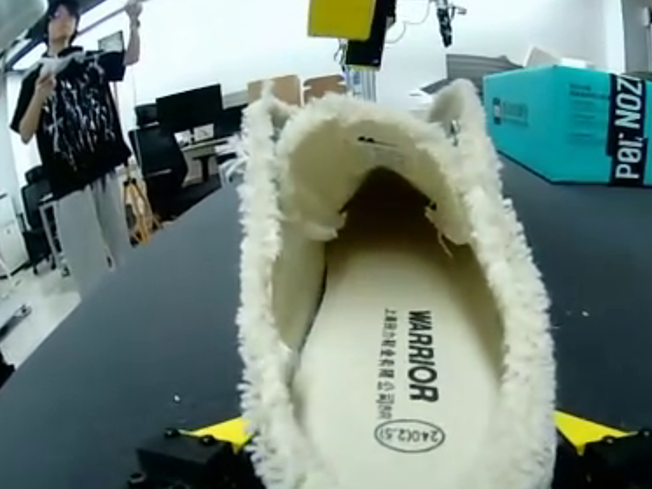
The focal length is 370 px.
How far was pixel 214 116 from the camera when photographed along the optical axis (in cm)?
293.3

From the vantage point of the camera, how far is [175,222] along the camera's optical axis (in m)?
0.42

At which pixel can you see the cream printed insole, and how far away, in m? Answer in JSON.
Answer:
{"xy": [390, 367], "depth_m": 0.098}

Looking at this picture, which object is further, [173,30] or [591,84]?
[173,30]

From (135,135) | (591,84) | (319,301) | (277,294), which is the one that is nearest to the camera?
(277,294)

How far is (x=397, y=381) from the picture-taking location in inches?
3.66

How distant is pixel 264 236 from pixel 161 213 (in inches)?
98.74

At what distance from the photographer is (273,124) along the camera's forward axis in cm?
11.4

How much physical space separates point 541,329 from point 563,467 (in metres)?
0.04

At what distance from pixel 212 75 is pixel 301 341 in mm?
3496

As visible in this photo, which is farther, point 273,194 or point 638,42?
point 638,42

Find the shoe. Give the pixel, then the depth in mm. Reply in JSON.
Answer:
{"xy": [511, 406], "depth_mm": 59}

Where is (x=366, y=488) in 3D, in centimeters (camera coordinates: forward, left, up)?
(6.0, -0.6, -4.7)

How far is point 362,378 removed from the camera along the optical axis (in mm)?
95

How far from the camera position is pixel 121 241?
1636 millimetres

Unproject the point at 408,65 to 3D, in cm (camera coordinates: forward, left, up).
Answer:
(287.4, -63.9, 157.1)

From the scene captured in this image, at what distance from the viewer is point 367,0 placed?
0.10 m

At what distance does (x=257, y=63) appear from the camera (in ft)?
9.79

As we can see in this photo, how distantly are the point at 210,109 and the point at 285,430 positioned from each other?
3.24 metres
